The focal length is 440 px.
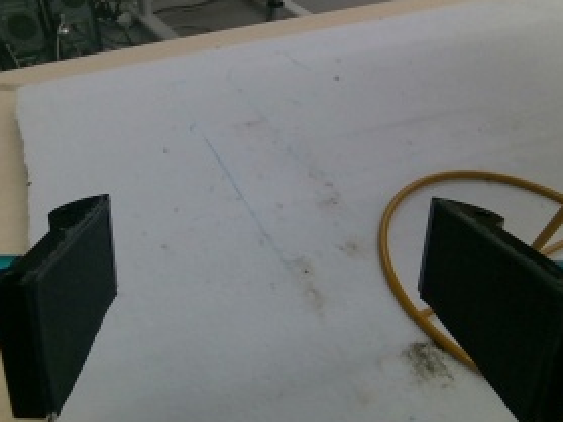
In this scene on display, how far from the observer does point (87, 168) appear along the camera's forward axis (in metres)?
0.300

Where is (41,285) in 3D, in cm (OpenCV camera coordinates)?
(-3.8, 1.2, 6.5)

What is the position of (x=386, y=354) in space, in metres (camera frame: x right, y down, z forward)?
(0.052, 0.073, 0.232)

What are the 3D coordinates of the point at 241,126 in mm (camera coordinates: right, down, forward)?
(-33, -68, 350)

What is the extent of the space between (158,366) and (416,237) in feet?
0.571

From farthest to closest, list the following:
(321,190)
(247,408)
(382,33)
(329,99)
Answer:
(382,33)
(329,99)
(321,190)
(247,408)

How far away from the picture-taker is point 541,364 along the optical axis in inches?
2.92

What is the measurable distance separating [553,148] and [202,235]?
0.924 feet

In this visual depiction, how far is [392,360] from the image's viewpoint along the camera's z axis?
0.754ft

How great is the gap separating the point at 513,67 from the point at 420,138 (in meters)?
0.168

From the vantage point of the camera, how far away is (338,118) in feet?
1.206

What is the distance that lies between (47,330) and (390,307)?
0.689ft

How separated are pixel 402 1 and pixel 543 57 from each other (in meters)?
0.185

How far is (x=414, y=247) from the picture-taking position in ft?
0.925

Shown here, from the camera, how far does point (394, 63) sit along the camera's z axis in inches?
17.23

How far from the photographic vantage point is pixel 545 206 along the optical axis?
1.038 feet

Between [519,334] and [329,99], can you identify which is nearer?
[519,334]

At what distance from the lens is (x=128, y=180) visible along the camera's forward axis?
29.6 centimetres

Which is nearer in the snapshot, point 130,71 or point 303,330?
point 303,330

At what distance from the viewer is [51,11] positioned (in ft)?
4.411

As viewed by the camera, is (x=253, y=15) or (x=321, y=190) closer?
(x=321, y=190)

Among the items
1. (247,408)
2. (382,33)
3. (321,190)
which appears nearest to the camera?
(247,408)

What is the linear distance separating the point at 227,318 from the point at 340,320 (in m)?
0.061
